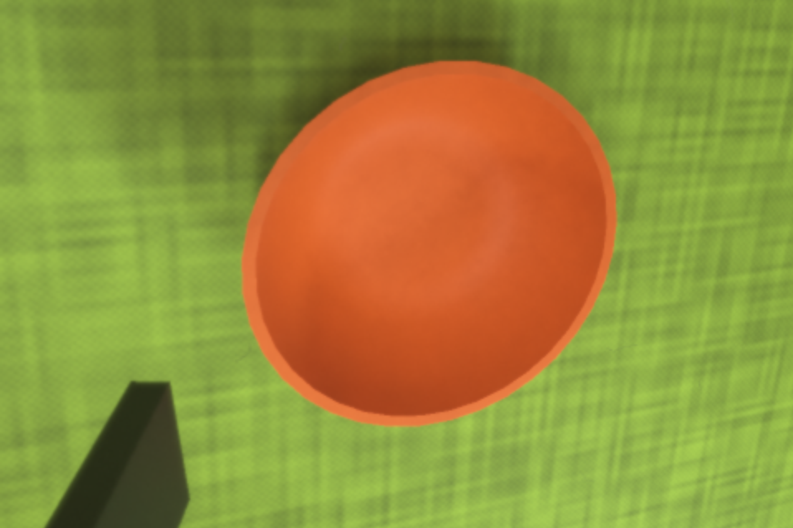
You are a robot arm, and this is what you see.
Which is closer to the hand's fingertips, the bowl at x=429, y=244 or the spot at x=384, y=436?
That's the bowl.
